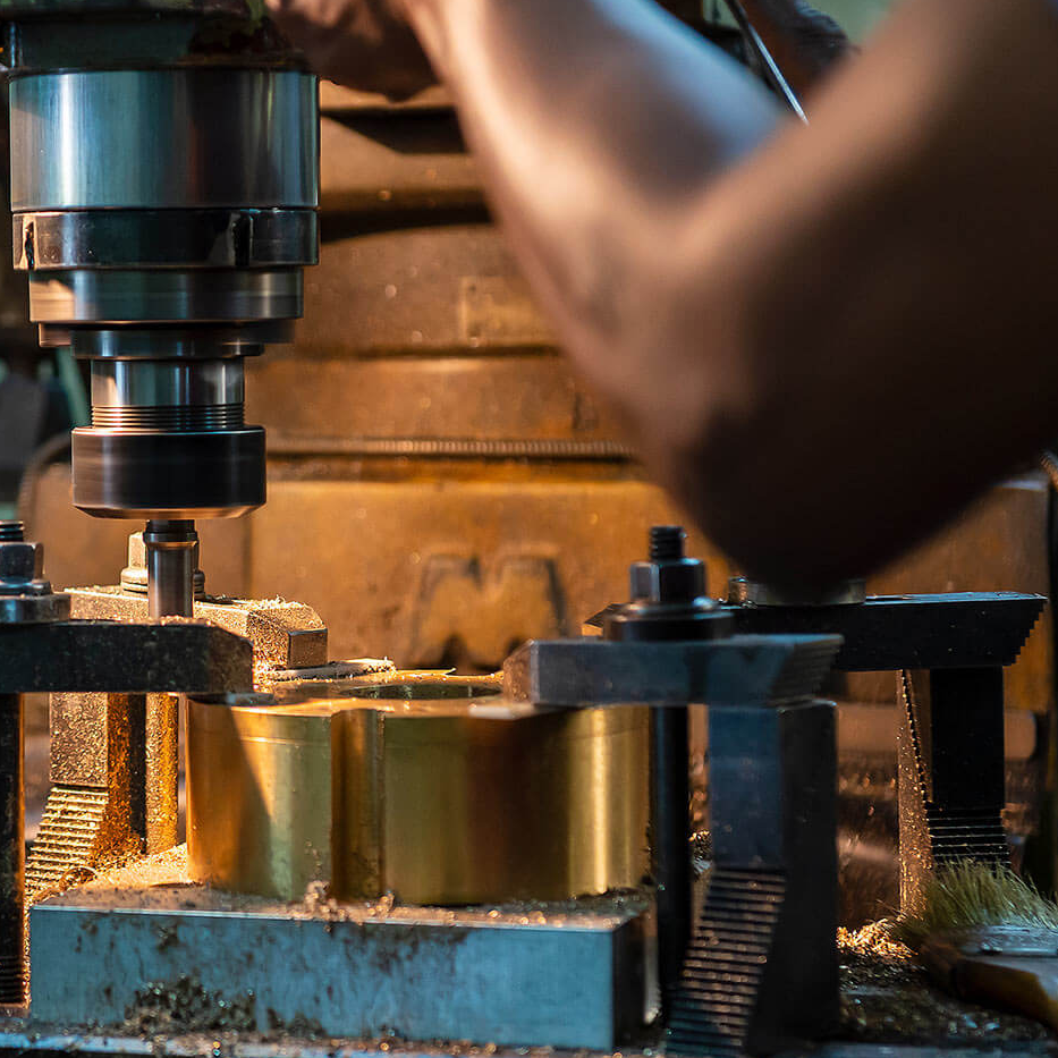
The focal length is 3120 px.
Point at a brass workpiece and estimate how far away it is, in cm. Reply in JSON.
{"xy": [414, 790], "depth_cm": 100.3}
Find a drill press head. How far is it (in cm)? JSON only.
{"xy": [167, 268], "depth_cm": 105.8}
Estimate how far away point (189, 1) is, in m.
1.041
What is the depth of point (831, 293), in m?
0.692
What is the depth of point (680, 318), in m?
0.712
